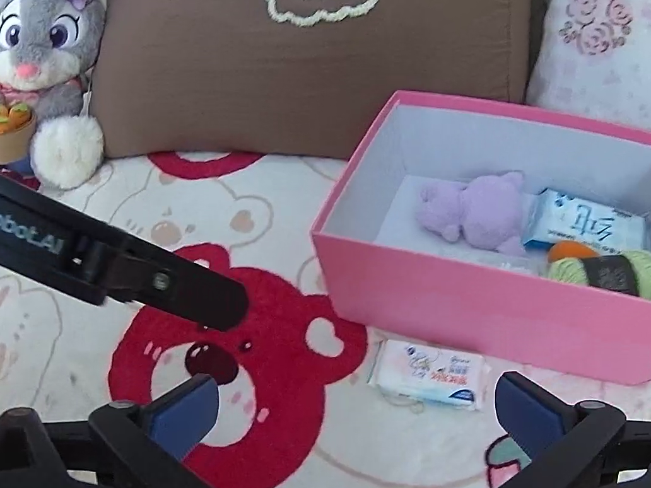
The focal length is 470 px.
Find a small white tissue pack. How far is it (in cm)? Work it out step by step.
Position in the image: (428, 374)
Edge pixels: (374, 363), (479, 384)
Apparent size = √((479 - 374)² + (384 - 363)²) = 107 px
Physical size ≈ 8.4 cm
Depth = focal length × physical size / apparent size = 470 × 8.4 / 107 = 36.9 cm
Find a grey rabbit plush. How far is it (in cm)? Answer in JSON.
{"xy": [39, 45], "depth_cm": 48.6}
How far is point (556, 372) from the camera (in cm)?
35.0
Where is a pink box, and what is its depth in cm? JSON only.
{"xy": [487, 307], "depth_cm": 32.0}
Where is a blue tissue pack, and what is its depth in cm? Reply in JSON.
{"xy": [585, 225], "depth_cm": 41.2}
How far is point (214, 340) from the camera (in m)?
0.410
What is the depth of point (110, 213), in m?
0.558
